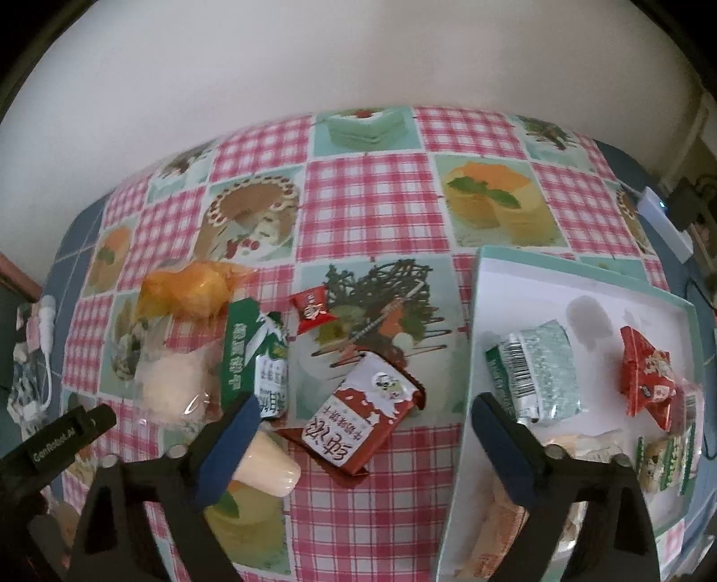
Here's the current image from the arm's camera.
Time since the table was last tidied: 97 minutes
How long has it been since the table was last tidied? 97 minutes
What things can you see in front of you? I can see a patterned tablecloth, a brown-red packet, a small red packet, a green package, an orange item and a pale item in clear wrapping, a pale cup-shaped item, a tray of packets, and black gripper fingers.
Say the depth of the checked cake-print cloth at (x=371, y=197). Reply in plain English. The depth is 0.226 meters.
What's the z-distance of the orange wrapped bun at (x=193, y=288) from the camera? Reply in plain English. I'd say 0.168 meters.
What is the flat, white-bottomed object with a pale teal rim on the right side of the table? It is a shallow tray holding several wrapped packets.
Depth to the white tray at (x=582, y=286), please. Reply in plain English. Roughly 0.171 meters.
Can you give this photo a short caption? Packaged snacks are spread over a patterned tablecloth and in a tray, with a robot gripper in the foreground.
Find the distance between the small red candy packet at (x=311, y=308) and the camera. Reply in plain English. 0.175 meters, roughly.
